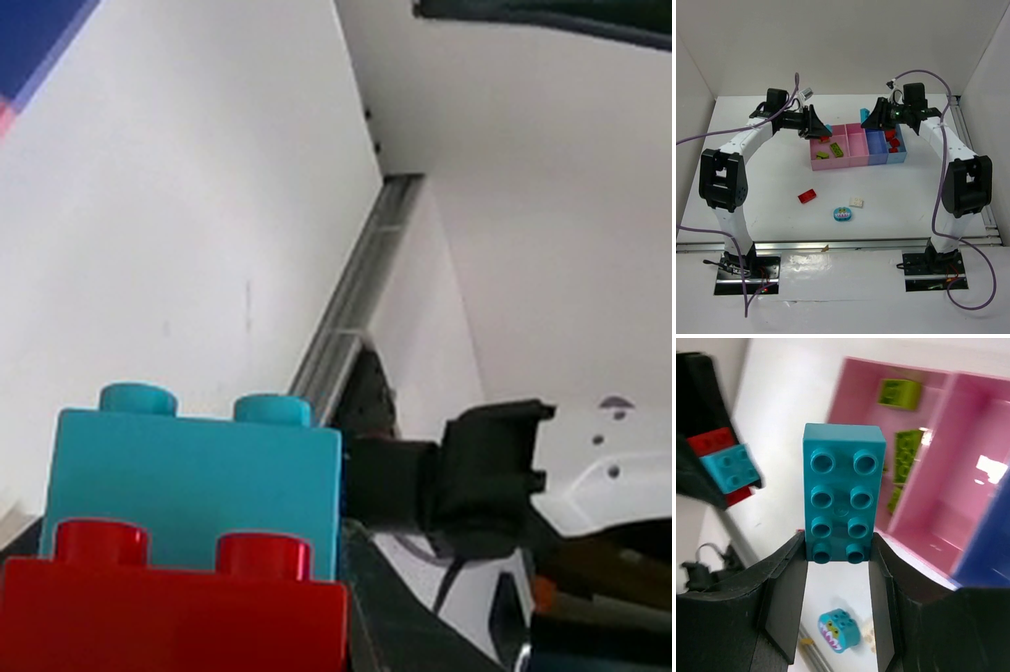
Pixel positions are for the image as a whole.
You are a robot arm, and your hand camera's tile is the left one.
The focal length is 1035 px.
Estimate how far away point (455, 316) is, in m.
0.902
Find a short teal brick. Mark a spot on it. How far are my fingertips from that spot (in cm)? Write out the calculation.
Where the fingertips would meet: at (173, 542), depth ≈ 14.9 cm
Short teal brick: at (190, 476), depth ≈ 11.2 cm
Forward = object depth - fingertip depth = 11.2 - 14.9 = -3.7 cm
Right of the fingertips ≈ 0.3 cm
Down from the fingertips ≈ -1.1 cm
Straight-line distance = √(forward² + right² + down²) = √((-3.7)² + 0.3² + (-1.1)²) = 3.9 cm
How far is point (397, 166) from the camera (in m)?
0.829
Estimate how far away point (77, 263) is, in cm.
44.5
